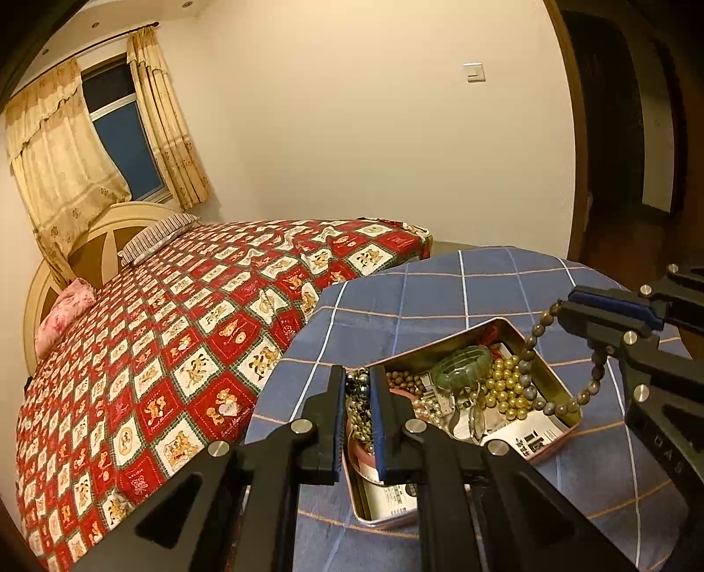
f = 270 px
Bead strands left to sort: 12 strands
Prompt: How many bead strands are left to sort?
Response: There are 12 strands left to sort.

Prompt: Distance of the tin at (557, 442) from the lens? (Unit: m) A rough figure will do.
Response: 0.15 m

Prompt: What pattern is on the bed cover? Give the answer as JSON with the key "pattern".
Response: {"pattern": "red and cream checked squares with cartoon-like figures"}

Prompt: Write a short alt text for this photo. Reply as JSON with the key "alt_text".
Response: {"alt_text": "Black grippers holding beads over an open tin of jewellery on a cloth-covered table beside a bed"}

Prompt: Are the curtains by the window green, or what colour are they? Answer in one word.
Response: Cream

